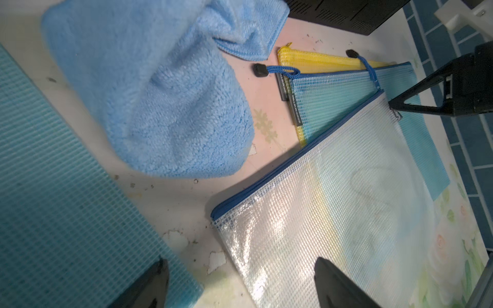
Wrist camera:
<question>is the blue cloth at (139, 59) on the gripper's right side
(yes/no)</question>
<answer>No.</answer>
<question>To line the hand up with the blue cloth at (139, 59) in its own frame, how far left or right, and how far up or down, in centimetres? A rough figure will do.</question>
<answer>left 5, up 9</answer>
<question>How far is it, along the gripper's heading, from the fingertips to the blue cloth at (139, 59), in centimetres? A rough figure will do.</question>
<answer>4</answer>
